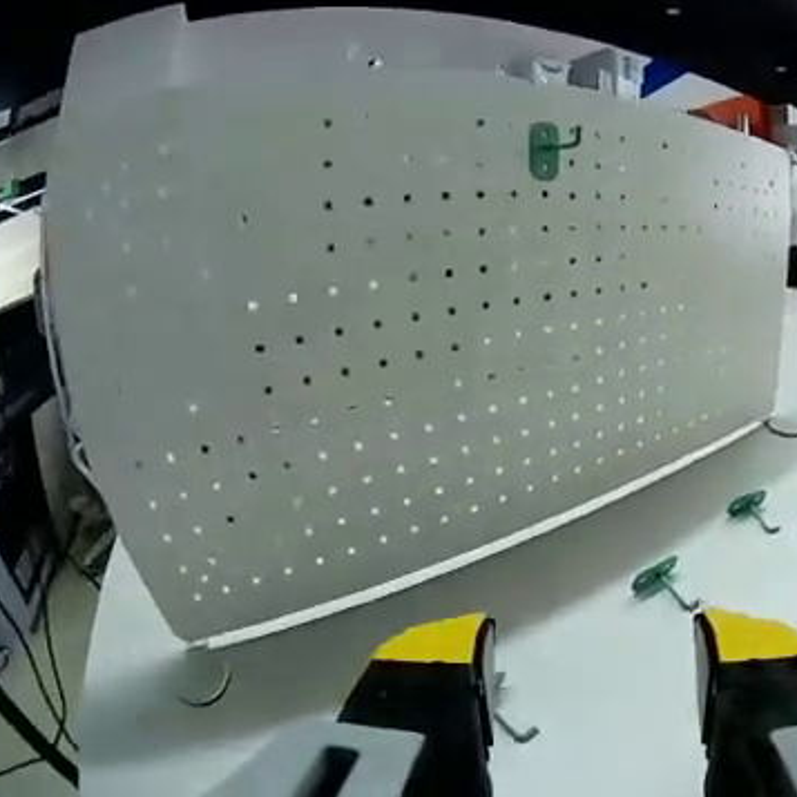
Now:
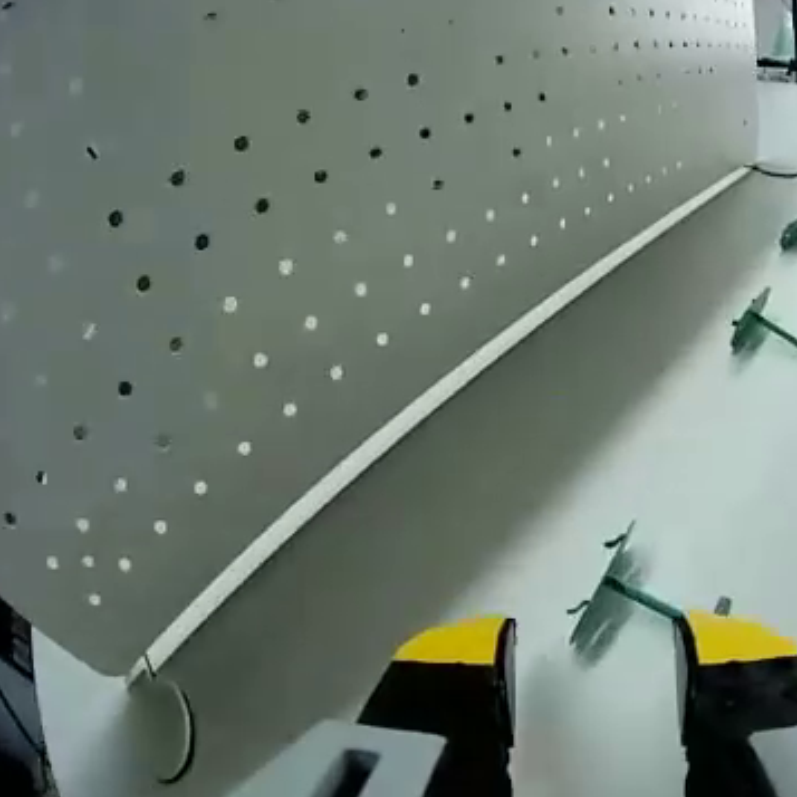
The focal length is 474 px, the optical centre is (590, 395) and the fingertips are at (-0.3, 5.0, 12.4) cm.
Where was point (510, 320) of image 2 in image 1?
[523, 525]
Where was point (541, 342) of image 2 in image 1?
[541, 544]
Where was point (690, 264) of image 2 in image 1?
[671, 508]
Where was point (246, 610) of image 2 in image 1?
[295, 640]
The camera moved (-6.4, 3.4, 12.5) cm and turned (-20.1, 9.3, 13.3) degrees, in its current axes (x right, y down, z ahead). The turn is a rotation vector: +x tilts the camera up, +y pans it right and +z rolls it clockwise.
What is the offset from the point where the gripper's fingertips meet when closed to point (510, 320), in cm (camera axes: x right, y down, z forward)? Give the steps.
Same point in image 1: (523, 525)
Lens distortion: too large to triangulate
Depth ~ 25.8 cm
Right of the camera ~ -4.5 cm
Down from the camera ~ -4.2 cm
From the fingertips = (right, down, depth) - fingertips = (-4.5, -4.2, 25.8) - (-0.3, 5.0, 12.4) = (-4.2, -9.2, 13.4) cm
Between the fingers? no
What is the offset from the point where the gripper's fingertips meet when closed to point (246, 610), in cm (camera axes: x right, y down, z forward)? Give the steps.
Same point in image 1: (295, 640)
Lens distortion: too large to triangulate
Depth ~ 14.8 cm
Right of the camera ~ -14.8 cm
Down from the camera ~ 9.3 cm
From the fingertips = (right, down, depth) - fingertips = (-14.8, 9.3, 14.8) - (-0.3, 5.0, 12.4) = (-14.5, 4.3, 2.4) cm
Between the fingers? no
